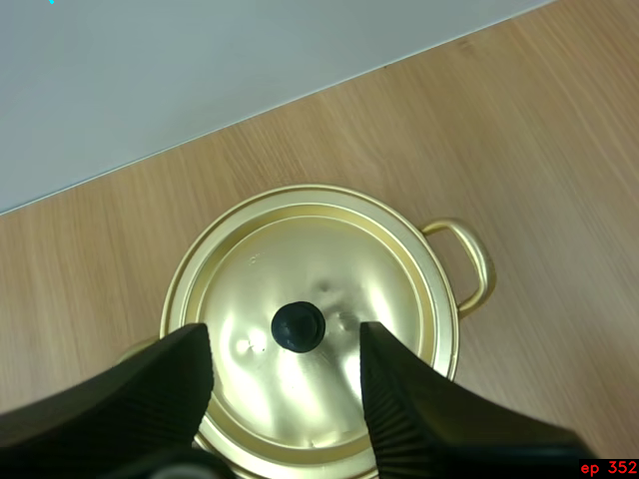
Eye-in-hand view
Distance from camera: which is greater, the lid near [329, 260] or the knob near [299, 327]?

the lid

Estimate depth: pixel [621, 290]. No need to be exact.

27 centimetres

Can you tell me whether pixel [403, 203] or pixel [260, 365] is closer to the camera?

pixel [260, 365]

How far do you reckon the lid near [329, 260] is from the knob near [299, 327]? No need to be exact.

5 centimetres

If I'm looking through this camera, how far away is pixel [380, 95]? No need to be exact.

33 centimetres

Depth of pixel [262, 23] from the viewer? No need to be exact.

25 centimetres

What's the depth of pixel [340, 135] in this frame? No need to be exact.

32 centimetres

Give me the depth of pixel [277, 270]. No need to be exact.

23 centimetres

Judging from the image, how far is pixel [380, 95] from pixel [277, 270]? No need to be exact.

18 centimetres

